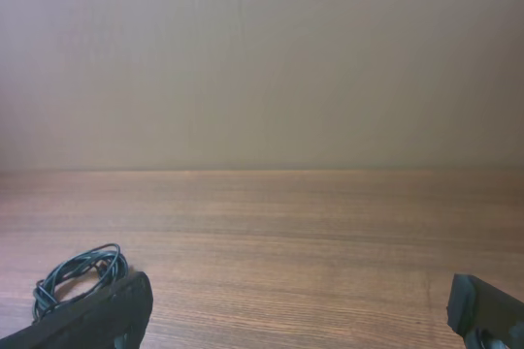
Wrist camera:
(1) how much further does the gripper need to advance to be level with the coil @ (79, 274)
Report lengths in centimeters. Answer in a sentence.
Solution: In the gripper's forward direction, the gap from the tips to the coil @ (79, 274) measures 23.3 centimeters.
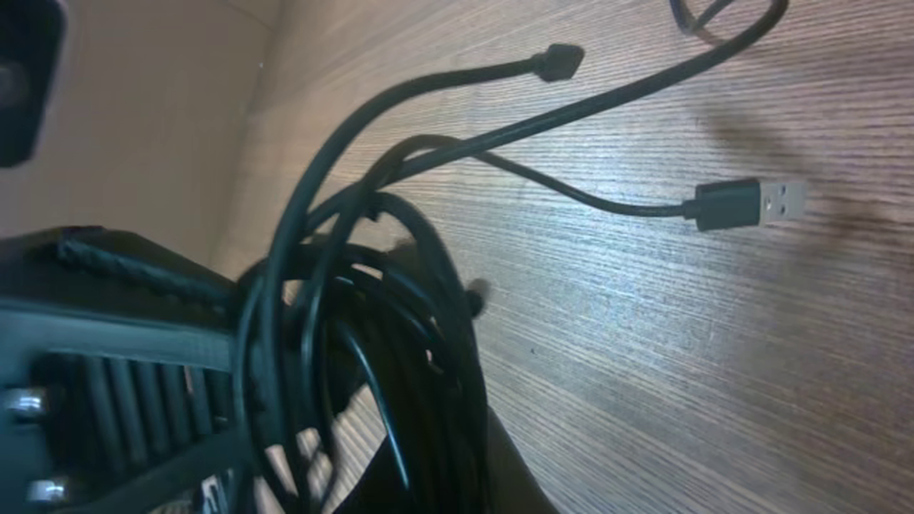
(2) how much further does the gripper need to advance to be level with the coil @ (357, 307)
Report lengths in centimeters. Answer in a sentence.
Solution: In the gripper's forward direction, the gap from the tips to the coil @ (357, 307) measures 1.0 centimeters.
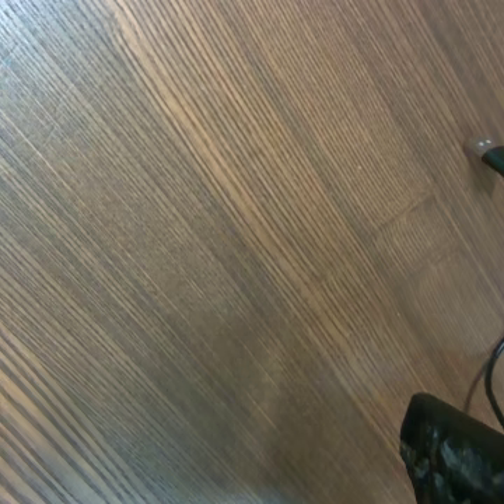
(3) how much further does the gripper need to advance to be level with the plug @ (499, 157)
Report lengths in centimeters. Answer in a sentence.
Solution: In the gripper's forward direction, the gap from the tips to the plug @ (499, 157) measures 18.2 centimeters.
